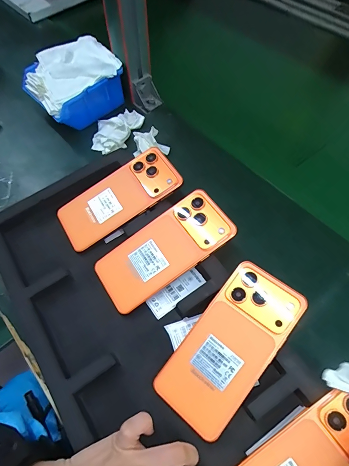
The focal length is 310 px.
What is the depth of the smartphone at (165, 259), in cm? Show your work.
Edges: (105, 291), (220, 208)
Real span across the view ~ 16.7 cm
Span in pixels = sqrt((220 - 105)**2 + (291 - 208)**2) = 142 px
Distance from the camera = focal length * real span / span in pixels = 310 * 16.7 / 142 = 36.5 cm
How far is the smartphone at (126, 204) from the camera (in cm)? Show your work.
Edges: (66, 234), (170, 163)
Real span across the view ~ 16.9 cm
Span in pixels = sqrt((170 - 66)**2 + (234 - 163)**2) = 126 px
Distance from the camera = focal length * real span / span in pixels = 310 * 16.9 / 126 = 41.6 cm
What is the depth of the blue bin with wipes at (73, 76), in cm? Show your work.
Edges: (43, 50), (109, 114)
Real span across the view ~ 15.4 cm
Span in pixels = sqrt((109 - 43)**2 + (114 - 50)**2) = 92 px
Distance from the camera = focal length * real span / span in pixels = 310 * 15.4 / 92 = 51.9 cm
